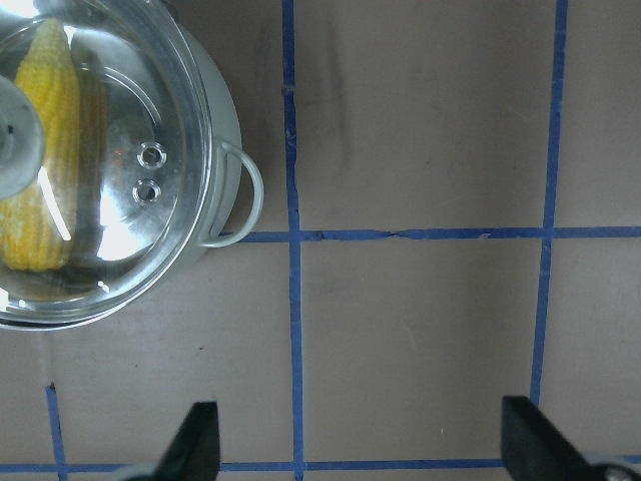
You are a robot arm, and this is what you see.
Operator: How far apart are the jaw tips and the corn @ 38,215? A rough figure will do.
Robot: approximately 12 in
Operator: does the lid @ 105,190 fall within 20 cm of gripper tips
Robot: no
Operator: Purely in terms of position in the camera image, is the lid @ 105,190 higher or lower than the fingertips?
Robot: higher
